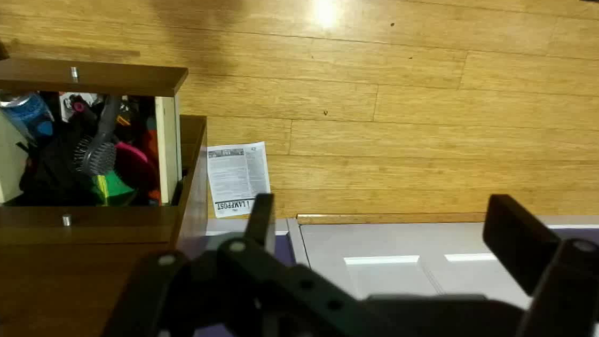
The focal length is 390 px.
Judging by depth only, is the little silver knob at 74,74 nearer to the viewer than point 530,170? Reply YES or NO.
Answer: YES
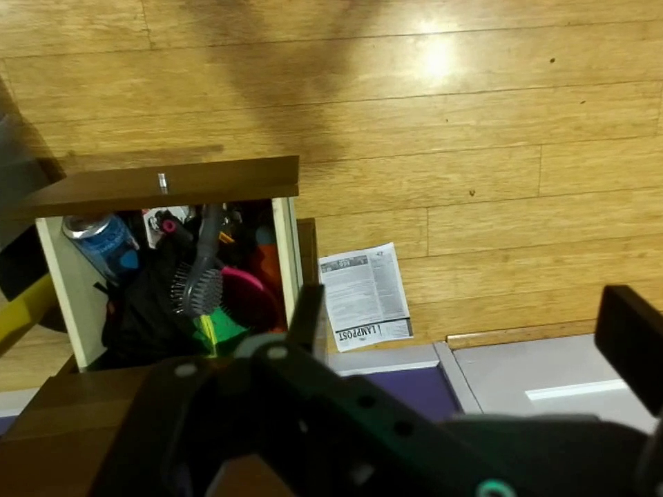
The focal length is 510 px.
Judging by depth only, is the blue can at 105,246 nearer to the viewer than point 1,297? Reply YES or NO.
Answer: YES
